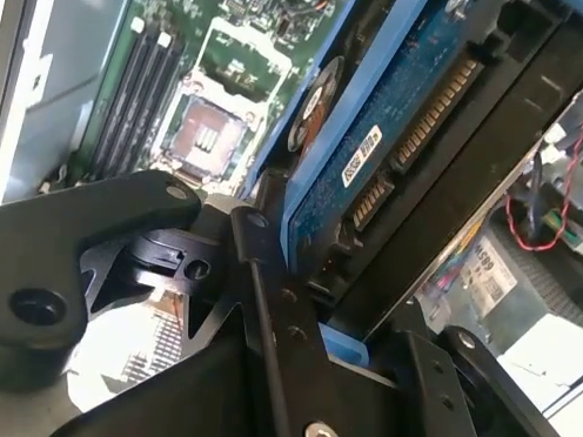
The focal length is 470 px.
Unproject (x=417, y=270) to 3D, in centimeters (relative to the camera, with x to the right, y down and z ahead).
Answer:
(2.8, 1.2, 10.3)

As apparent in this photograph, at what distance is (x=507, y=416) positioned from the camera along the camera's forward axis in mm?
97

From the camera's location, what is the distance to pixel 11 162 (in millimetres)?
264

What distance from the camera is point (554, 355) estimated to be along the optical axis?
1.038 feet

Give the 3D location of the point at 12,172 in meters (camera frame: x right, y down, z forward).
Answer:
(-0.178, -0.030, 0.297)

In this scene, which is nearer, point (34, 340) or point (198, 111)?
point (34, 340)

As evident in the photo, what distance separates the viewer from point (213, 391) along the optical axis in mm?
73

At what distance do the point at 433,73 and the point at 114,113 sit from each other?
36.1cm

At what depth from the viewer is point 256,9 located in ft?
1.19

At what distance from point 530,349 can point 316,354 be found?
29.2 cm

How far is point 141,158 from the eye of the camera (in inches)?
16.53

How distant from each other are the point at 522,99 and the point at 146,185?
0.08 meters

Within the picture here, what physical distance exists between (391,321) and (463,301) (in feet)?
0.98

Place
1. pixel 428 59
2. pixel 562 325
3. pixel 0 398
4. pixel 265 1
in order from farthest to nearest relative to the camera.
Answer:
pixel 265 1
pixel 562 325
pixel 428 59
pixel 0 398

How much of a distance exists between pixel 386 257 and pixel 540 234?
296mm

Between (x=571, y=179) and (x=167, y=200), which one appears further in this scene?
(x=571, y=179)

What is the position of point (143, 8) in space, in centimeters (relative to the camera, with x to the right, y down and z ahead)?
(-11.4, -16.2, 36.5)

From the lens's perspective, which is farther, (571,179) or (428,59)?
(571,179)

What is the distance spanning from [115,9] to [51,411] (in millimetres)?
354

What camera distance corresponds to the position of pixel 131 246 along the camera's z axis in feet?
0.34

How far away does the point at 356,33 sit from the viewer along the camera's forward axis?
5.91 inches

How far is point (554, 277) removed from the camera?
37.1cm

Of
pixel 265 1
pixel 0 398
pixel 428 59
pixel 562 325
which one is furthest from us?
pixel 265 1
